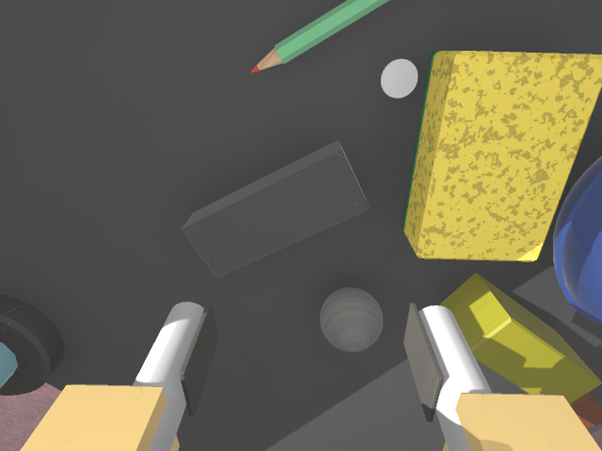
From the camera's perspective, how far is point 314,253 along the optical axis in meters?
0.247

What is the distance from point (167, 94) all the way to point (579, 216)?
264 millimetres

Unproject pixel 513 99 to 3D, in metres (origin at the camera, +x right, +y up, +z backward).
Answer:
(0.098, 0.058, -0.164)

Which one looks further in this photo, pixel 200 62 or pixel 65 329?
pixel 65 329

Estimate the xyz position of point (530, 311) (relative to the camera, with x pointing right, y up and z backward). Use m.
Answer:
(0.171, -0.064, -0.266)

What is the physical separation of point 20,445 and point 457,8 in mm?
2115

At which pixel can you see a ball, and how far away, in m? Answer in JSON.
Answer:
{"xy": [351, 319], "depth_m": 0.224}

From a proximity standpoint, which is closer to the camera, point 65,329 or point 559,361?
point 559,361

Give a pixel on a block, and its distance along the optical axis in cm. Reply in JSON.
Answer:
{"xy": [277, 210], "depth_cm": 20.4}

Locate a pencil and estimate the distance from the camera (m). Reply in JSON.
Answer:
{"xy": [318, 31], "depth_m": 0.179}

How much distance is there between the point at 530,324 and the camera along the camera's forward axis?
9.03 inches

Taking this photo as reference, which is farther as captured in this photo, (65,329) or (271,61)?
(65,329)

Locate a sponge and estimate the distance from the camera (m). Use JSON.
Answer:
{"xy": [496, 150], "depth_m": 0.175}

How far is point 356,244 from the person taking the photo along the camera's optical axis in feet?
0.798

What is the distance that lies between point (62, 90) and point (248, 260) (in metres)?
0.143

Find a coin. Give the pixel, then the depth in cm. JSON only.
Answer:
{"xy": [399, 78], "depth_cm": 19.5}

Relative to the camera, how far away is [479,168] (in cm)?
17.9

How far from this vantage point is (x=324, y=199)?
0.659 feet

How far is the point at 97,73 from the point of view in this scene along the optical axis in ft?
0.649

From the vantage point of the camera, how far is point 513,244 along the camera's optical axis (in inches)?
7.78

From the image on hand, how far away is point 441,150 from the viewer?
17.5 centimetres

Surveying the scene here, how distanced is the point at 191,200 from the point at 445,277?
183mm
